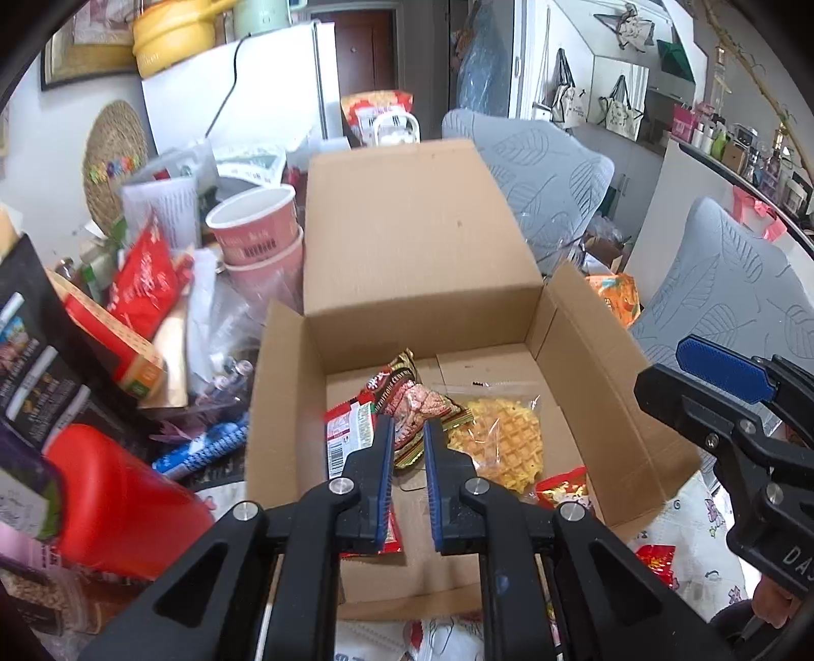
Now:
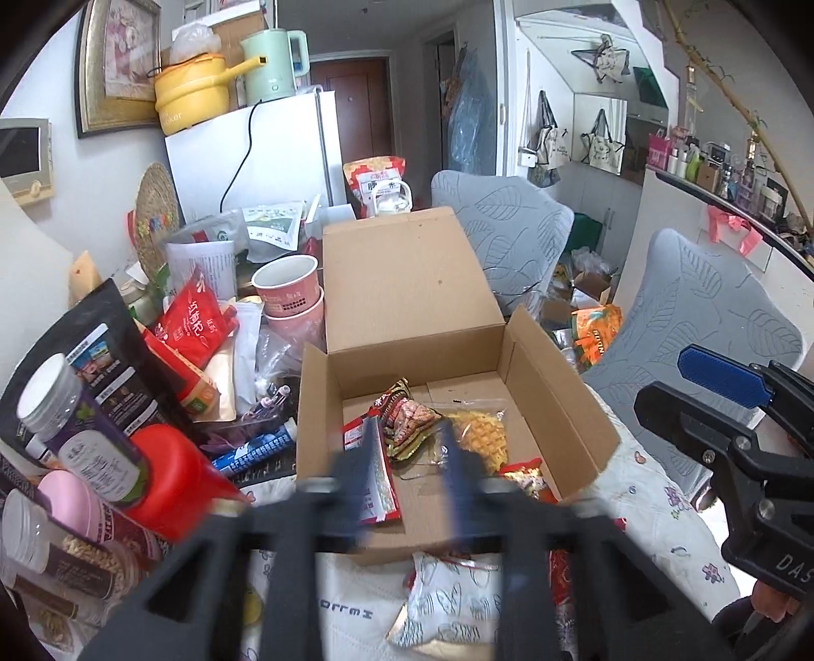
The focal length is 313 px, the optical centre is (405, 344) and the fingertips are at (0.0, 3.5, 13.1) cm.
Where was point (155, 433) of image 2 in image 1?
[72, 441]
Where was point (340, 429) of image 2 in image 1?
[320, 418]
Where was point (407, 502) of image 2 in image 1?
[410, 523]
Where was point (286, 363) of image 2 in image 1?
[245, 330]
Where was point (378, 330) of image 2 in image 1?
[376, 284]
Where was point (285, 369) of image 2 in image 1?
[244, 338]
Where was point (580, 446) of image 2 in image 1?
[639, 449]
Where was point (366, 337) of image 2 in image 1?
[359, 292]
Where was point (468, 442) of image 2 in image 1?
[494, 443]
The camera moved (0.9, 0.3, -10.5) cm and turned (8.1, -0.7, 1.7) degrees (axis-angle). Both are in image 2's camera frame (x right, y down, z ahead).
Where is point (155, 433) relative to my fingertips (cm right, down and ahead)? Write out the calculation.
In image 1: (72, 441)
Lens distortion: too large to triangulate
Depth ≈ 20.1 cm
Right of the camera ≈ -21.9 cm
Down from the camera ≈ 7.9 cm
Offset = (right, down, depth) − fingertips = (-21.9, 7.9, 20.1) − (0.0, 3.5, 13.1) = (-21.9, 4.4, 7.0) cm
Would the fingertips close on that exact spot? no
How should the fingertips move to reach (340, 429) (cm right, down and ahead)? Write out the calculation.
In image 1: (320, 418)
Lens distortion: small
With the camera's turn undone = (320, 418) rotated by (-8.1, 0.7, -1.7) degrees = (323, 469)
Parallax in y = 469 − 429 = 40 px
Pixels from centre = 469 − 344 = 125 px
Depth = (focal length × move down − pixels from centre × move ahead) ÷ parallax = (313 × 0.3 − 125 × (-10.5)) ÷ 40 = (93.9 − (-1312.5)) ÷ 40 = 1406.4 ÷ 40 = 35.2 cm
Right of the camera ≈ -7.6 cm
Down from the camera ≈ 10.1 cm
Offset = (right, down, depth) − fingertips = (-7.6, 10.1, 35.2) − (0.0, 3.5, 13.1) = (-7.6, 6.6, 22.1) cm
Would the fingertips close on that exact spot? no
